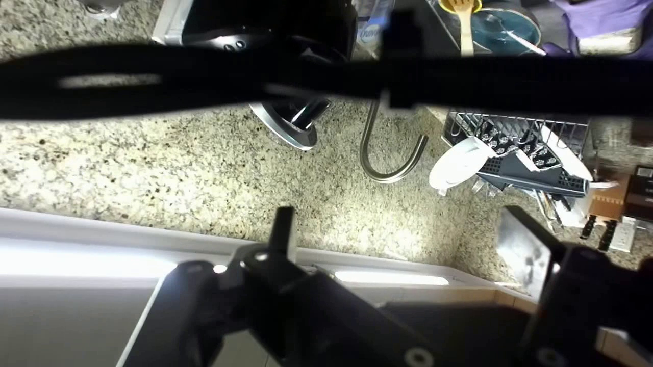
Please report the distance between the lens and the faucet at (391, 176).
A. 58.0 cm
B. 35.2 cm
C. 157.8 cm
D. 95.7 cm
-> D
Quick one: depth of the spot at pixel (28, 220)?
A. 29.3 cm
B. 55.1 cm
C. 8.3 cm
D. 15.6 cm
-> B
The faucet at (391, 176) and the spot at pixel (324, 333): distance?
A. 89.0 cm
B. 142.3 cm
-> A
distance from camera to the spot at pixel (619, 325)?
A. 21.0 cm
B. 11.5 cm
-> B
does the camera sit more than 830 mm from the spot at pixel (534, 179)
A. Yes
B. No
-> A
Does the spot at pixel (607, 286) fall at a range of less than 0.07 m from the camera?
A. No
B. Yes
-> A
